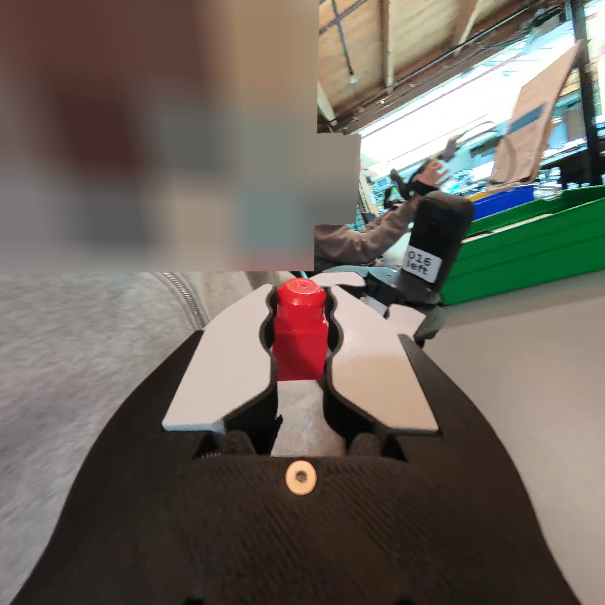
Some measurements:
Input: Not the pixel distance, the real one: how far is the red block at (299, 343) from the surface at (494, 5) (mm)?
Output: 7128 millimeters.
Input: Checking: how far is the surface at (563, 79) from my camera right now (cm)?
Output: 88.1 centimeters.
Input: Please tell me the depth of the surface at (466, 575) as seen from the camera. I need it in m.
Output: 0.040 meters.
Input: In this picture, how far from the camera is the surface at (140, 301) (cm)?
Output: 20.2 centimeters.
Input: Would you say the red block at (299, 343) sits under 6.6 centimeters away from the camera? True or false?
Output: False.
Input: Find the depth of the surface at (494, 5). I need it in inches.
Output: 165.1 inches.
